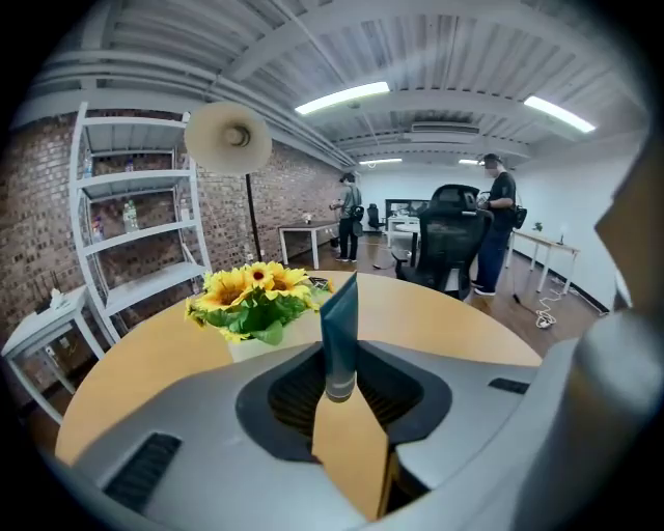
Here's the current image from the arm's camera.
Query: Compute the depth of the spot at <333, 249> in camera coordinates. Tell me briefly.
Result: Around 154.2 in.
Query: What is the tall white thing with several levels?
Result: It is a shelving unit.
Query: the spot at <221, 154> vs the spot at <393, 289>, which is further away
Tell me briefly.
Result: The spot at <393, 289> is more distant.
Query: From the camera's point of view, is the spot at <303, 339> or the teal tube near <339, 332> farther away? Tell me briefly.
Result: the spot at <303, 339>
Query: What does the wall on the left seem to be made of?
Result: Brick.
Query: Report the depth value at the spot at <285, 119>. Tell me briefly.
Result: Around 78.9 in.
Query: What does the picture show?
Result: A fisheye view from a gripper over a round table in a large room, with furniture and two people standing in the background.
